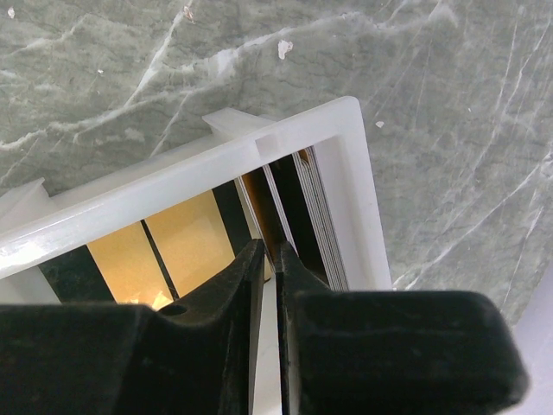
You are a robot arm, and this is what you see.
### Pixel (104, 362) or pixel (31, 73): which one is farther away from the camera?
Pixel (31, 73)

### I'd like the distance from the camera to pixel (140, 33).
149 mm

### please estimate depth for pixel (149, 35)
151 mm

### Need depth of pixel (30, 278) from the camera.
152 mm

